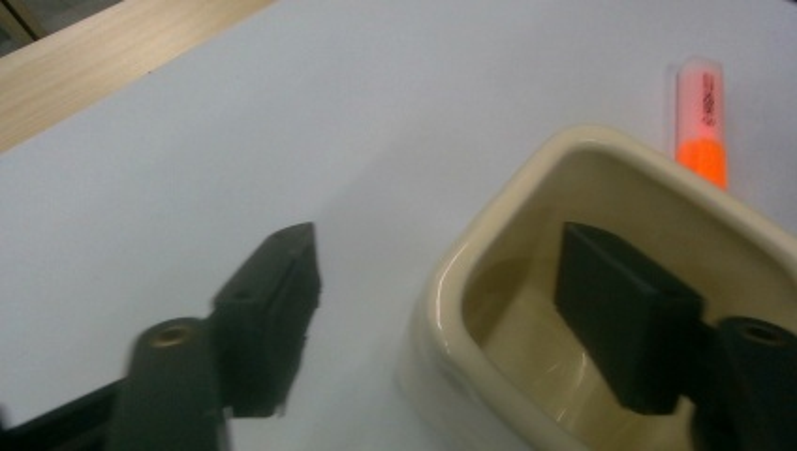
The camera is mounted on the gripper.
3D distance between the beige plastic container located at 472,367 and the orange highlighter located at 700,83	284 millimetres
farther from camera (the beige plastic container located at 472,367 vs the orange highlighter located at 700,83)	The orange highlighter
